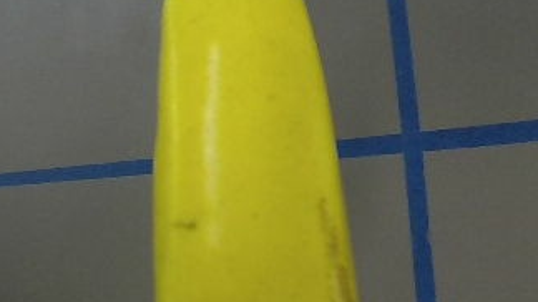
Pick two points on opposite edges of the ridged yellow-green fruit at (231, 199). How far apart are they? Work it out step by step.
Real size: about 3.9 cm
Opposite edges: (155, 204), (341, 194)
Size in the image = sqrt((341 - 155)^2 + (204 - 194)^2) = 186 px
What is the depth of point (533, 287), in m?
0.342
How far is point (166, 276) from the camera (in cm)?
15.6
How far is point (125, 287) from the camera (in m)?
0.490
